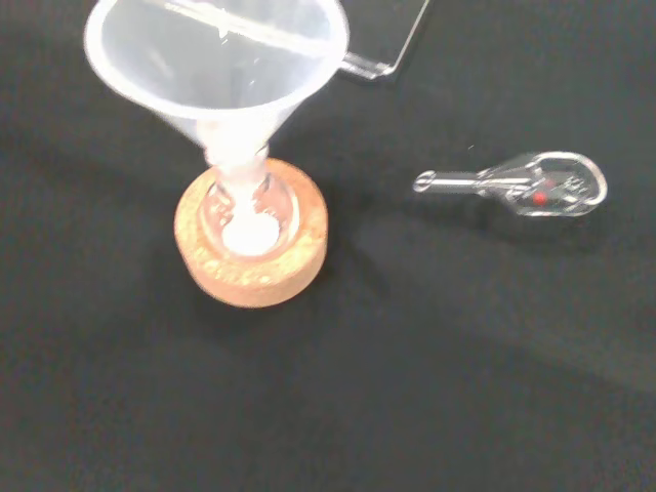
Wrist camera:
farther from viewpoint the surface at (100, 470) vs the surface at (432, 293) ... the surface at (432, 293)
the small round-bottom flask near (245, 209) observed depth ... 310 mm
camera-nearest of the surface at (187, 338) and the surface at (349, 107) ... the surface at (187, 338)
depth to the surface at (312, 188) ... 338 mm
